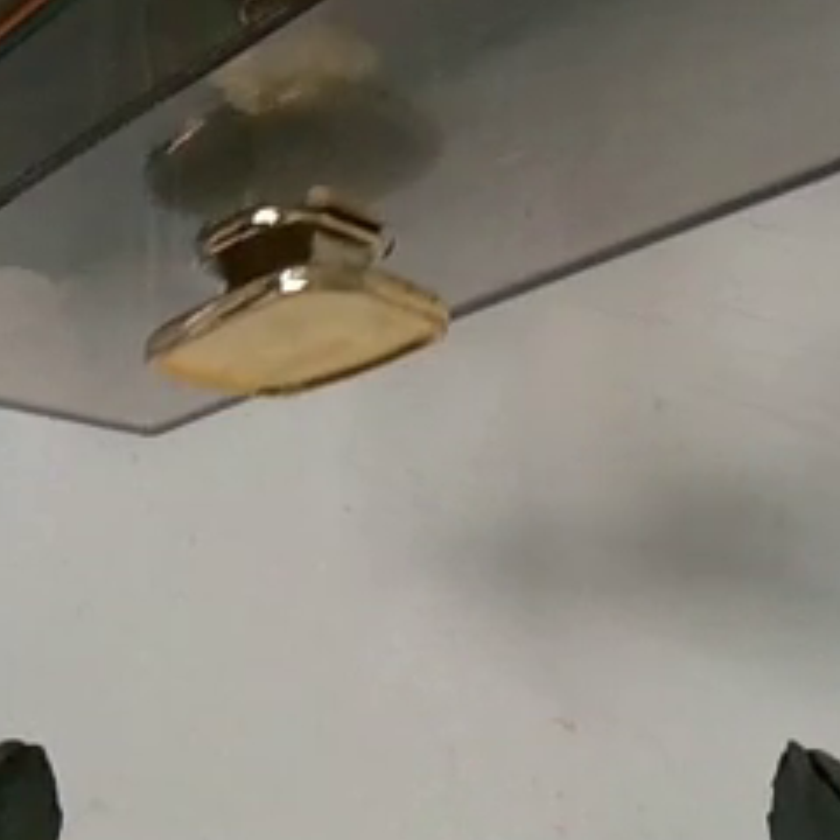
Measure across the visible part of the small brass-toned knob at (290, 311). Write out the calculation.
Physical size ≈ 2.4 cm
Edges: (259, 207), (314, 388)
Size in pixels = sqrt((314 - 259)^2 + (388 - 207)^2) = 189 px
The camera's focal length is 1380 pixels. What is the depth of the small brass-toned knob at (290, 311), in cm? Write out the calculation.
Depth = focal length * physical size / size in pixels = 1380 * 2.4 / 189 = 17.5 cm
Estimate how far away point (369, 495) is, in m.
0.33
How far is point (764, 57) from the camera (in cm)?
13.8
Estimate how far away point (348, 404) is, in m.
0.34
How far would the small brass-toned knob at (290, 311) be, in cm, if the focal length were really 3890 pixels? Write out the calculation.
Depth = focal length * physical size / size in pixels = 3890 * 2.4 / 189 = 49.4 cm
